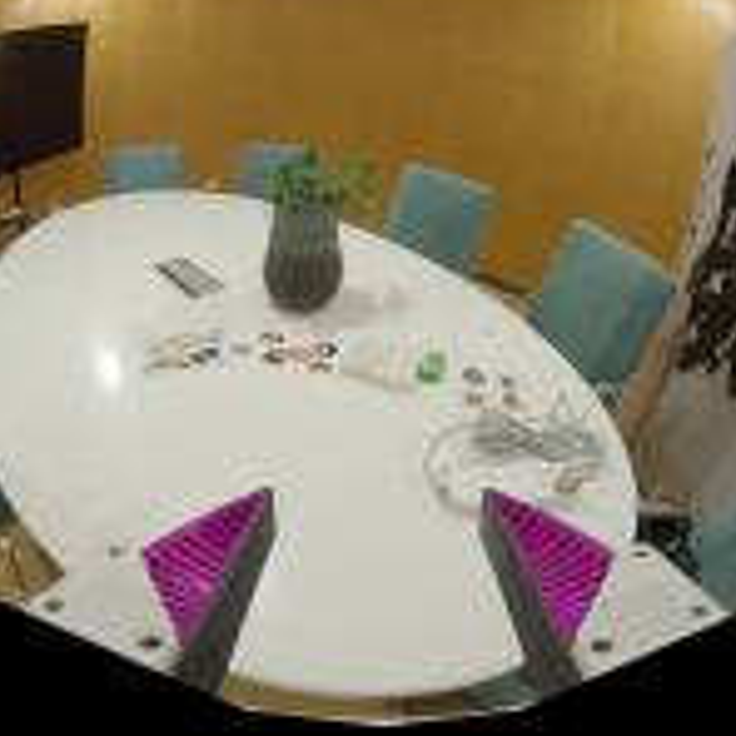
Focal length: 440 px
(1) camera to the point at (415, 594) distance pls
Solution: about 52.5 centimetres
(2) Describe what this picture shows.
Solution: A two-fingered gripper reaches over a large table in a meeting room, with a plant in a vase, a bundled cable and various small items on it and chairs around it.
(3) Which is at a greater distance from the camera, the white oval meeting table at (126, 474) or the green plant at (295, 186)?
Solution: the green plant
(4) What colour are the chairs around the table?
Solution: Teal, or blue-green
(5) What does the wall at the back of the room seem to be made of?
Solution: Wood panelling
